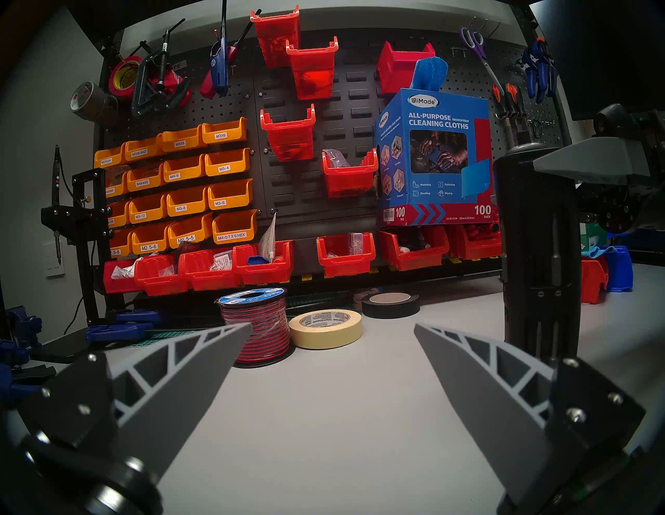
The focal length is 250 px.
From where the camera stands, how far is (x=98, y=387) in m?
0.05

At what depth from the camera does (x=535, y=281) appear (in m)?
0.16

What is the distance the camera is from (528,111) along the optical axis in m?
0.63

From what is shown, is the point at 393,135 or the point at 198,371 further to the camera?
the point at 393,135

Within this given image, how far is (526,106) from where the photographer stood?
62.7cm

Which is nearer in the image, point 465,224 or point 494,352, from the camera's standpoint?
point 494,352

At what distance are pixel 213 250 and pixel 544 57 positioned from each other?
1014 millimetres

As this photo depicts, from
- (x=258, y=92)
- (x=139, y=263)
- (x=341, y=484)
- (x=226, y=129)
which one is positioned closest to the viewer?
(x=341, y=484)

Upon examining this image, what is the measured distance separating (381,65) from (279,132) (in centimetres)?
33.6

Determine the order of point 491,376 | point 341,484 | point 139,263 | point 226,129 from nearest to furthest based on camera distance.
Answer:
1. point 491,376
2. point 341,484
3. point 139,263
4. point 226,129

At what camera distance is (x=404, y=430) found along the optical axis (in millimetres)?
183

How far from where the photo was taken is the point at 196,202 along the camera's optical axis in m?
0.54

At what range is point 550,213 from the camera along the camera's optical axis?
15.2 cm

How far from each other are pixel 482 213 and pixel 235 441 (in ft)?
1.64

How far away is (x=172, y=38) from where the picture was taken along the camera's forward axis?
0.66 metres

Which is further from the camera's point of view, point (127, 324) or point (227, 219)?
point (227, 219)

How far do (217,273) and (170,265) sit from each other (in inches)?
5.22

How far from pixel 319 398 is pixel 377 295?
31.0 centimetres

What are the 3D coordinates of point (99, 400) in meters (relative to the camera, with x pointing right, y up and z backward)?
(-0.052, -0.032, -0.044)

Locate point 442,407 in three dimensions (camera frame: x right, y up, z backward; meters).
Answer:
(0.096, -0.128, -0.202)

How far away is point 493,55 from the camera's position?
61.8 cm

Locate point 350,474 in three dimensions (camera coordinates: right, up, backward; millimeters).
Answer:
(12, -141, -147)

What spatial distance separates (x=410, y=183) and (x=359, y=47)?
47.8cm
